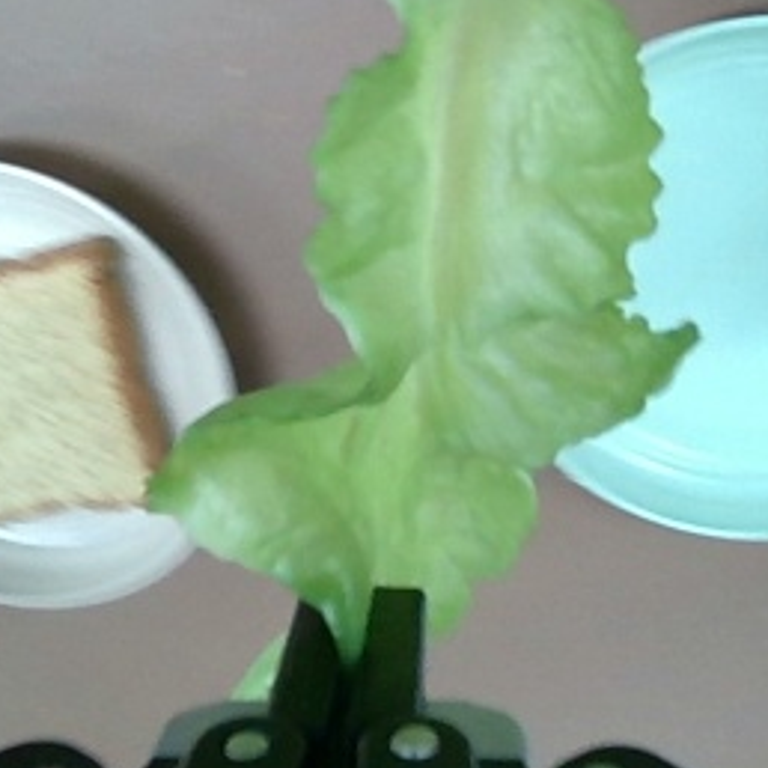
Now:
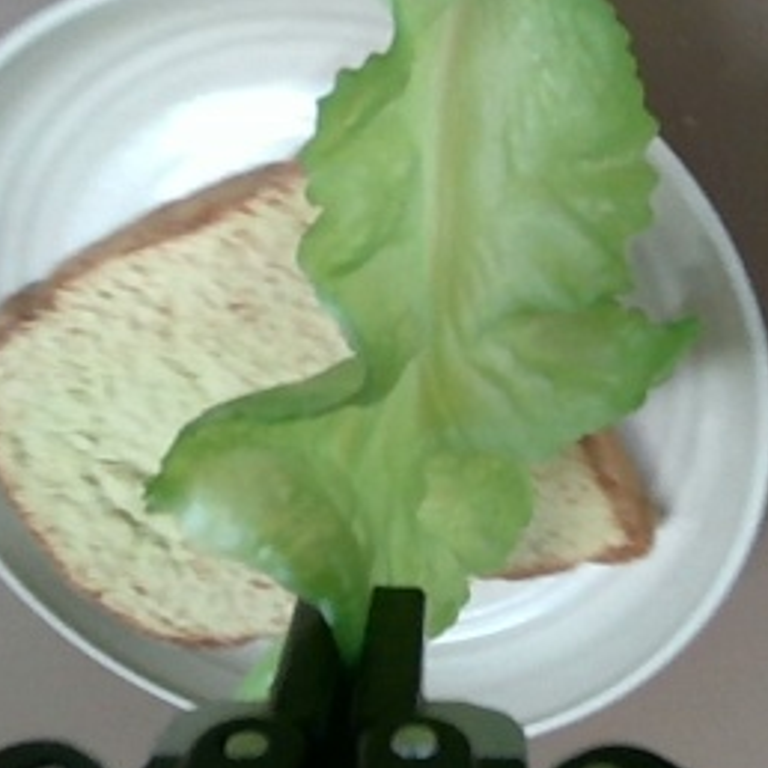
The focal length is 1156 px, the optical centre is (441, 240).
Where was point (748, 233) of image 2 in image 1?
[248, 350]
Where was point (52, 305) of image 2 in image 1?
out of view
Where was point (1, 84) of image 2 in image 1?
out of view
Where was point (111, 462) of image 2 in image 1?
out of view
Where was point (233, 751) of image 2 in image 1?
on the gripper
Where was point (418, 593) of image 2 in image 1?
on the gripper
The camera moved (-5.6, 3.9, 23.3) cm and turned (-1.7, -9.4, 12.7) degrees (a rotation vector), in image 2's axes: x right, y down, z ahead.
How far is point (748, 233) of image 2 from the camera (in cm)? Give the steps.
Match in image 1: (248, 350)
Lens distortion: small
With the camera's turn undone = (248, 350) rotated by (1.7, 9.4, -12.7) degrees = (463, 333)
Disparity in x = 463 - 748 = -285 px
Pixels from centre = 463 - 441 = 22 px
Depth = (focal length · move right - pixels from centre · move ahead) / disparity = (1156 · (-5.6) - 22 · 23.3) / (-285) = (-6473.6 - 512.6) / (-285) = -6986.2 / (-285) = 24.5 cm
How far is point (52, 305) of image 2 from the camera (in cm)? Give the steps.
Match in image 1: out of view, so can't triangulate
Depth ≈ 25.8 cm
